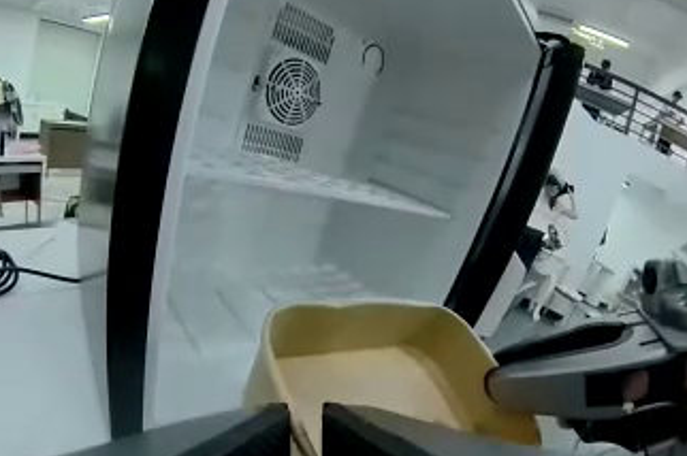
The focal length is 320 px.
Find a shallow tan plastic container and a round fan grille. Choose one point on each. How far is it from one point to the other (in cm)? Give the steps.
Shallow tan plastic container: pixel (412, 361), depth ≈ 19.7 cm
Round fan grille: pixel (293, 84), depth ≈ 36.3 cm
Difference across the image ≈ 28.2 cm
Depth difference = 36.3 − 19.7 = 16.6 cm
Total distance = √(difference across the image² + depth difference²) = √(28.2² + 16.6²) = 32.7 cm
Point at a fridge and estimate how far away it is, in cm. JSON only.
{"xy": [331, 103], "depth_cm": 42.2}
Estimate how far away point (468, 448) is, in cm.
6.9
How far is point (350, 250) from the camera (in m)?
0.529
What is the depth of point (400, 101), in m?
0.452
